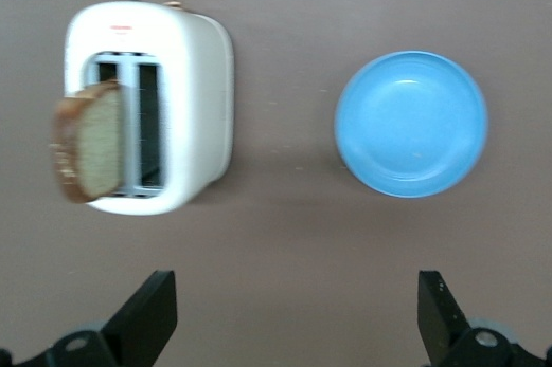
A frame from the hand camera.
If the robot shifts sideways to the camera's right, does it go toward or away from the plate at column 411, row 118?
toward
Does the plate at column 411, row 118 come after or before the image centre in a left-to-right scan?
after
